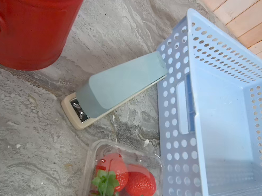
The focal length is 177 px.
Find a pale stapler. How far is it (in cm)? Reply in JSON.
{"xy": [119, 86], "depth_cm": 17.7}
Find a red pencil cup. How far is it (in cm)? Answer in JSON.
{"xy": [15, 24], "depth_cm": 12.3}
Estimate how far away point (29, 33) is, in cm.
13.4
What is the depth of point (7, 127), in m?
0.17
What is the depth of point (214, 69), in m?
0.38
